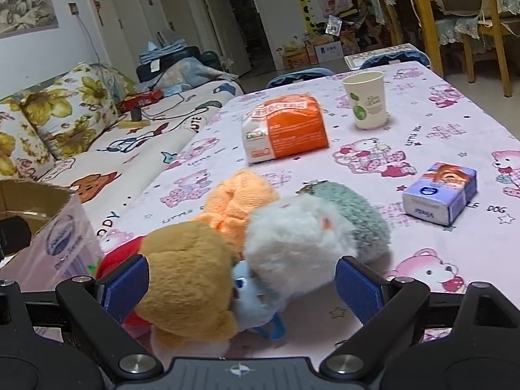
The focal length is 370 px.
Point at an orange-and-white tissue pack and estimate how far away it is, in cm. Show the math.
Pixel: (286, 132)
Endpoints: (241, 136), (323, 117)
Size in pixels = √((323 − 241)² + (136 − 117)²) = 84 px
Real size ≈ 11.9 cm
Depth = focal length × real size / size in pixels = 370 × 11.9 / 84 = 52.4 cm
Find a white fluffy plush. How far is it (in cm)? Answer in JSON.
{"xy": [291, 241], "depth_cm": 20.8}
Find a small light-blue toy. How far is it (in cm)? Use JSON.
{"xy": [254, 298], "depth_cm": 22.0}
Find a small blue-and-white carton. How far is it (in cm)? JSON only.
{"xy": [440, 191], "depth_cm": 29.2}
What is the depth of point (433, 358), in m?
0.057
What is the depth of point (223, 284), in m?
0.205
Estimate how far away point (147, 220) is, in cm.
46.4
